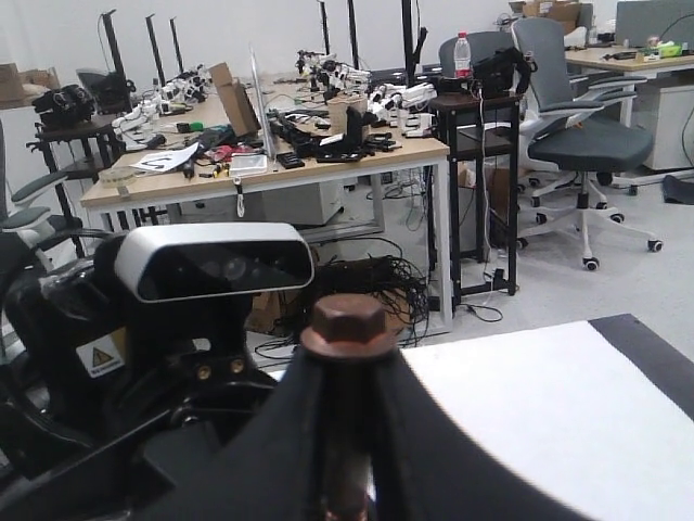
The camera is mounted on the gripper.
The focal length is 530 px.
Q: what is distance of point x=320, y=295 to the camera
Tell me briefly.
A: Roughly 2.10 m.
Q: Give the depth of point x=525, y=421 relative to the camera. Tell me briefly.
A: 0.62 m.
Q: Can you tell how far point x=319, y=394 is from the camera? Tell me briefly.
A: Roughly 0.09 m from the viewpoint.
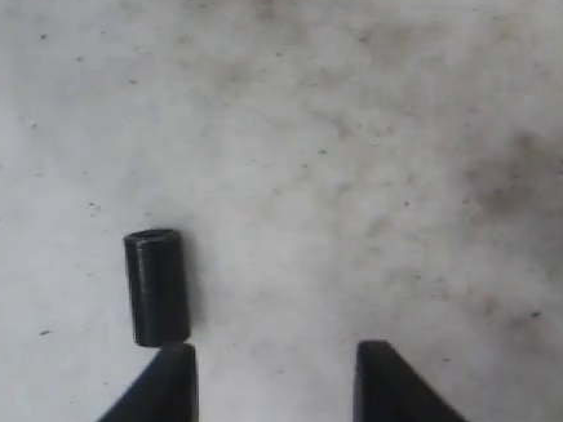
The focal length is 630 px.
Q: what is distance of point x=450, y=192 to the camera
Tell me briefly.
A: Roughly 0.18 m.
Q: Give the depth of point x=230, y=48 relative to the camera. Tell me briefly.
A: 0.19 m.
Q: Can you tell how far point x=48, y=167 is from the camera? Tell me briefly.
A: Roughly 0.21 m from the viewpoint.
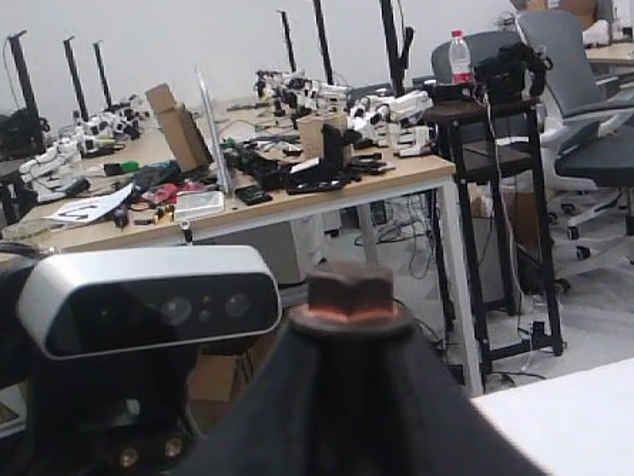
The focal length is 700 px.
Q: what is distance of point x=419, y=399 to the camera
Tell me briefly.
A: Roughly 0.09 m.
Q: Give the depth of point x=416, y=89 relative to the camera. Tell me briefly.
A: 2.19 m.
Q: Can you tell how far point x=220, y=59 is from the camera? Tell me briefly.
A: Roughly 4.39 m from the viewpoint.
